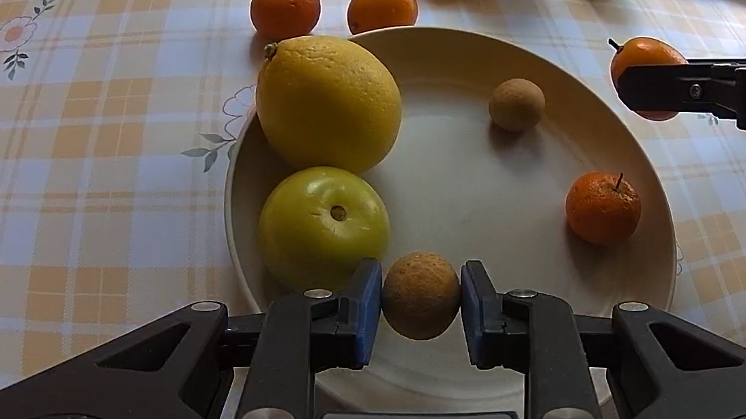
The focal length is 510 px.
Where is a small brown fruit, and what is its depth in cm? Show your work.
Location: (516, 105)
Edge pixels: (489, 106), (544, 106)
Size in the image = 544 - 489 = 55 px
Physical size ~ 2.8 cm
Distance = focal length * physical size / size in the image = 510 * 2.8 / 55 = 26.0 cm
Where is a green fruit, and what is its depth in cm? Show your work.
Location: (324, 224)
Edge pixels: (265, 268), (373, 188)
Size in the image = sqrt((373 - 265)**2 + (268 - 188)**2) = 134 px
Physical size ~ 4.8 cm
Distance = focal length * physical size / size in the image = 510 * 4.8 / 134 = 18.3 cm
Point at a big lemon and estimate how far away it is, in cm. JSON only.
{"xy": [328, 102], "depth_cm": 18.1}
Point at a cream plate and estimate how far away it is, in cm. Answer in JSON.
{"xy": [454, 166], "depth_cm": 24.4}
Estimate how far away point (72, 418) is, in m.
0.052
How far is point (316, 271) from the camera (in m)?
0.164
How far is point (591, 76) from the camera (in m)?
0.311
